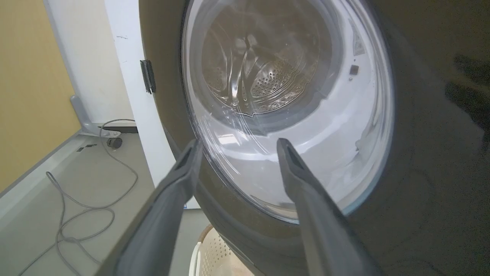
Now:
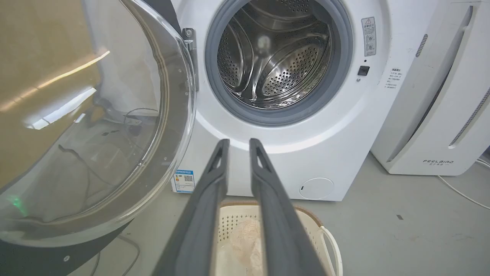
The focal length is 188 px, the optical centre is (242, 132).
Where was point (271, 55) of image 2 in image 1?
[257, 55]
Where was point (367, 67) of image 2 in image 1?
[357, 67]
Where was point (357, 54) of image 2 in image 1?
[347, 52]
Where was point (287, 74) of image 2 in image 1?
[273, 75]
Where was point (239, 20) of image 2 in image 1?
[221, 21]
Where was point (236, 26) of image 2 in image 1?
[217, 27]
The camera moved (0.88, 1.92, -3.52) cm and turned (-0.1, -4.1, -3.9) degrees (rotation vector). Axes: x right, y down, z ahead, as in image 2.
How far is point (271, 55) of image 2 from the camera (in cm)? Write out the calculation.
Same point in image 1: (257, 55)
Lens distortion: small
With the camera's turn undone = (257, 55) rotated by (0.1, 4.1, 3.9) degrees = (276, 56)
Parallax in x = 276 − 271 = 5 px, too small to triangulate
Depth ≈ 77.6 cm
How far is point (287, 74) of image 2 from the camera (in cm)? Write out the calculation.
Same point in image 1: (273, 75)
Lens distortion: small
With the camera's turn undone = (273, 75) rotated by (0.1, 4.1, 3.9) degrees = (291, 77)
Parallax in x = 291 − 287 = 4 px, too small to triangulate
Depth ≈ 77.8 cm
